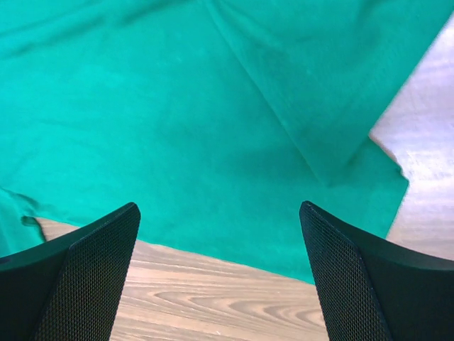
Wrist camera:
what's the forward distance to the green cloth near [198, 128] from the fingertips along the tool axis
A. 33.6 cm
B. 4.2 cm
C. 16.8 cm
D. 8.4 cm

D. 8.4 cm

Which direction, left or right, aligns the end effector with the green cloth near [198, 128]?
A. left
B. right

A. left

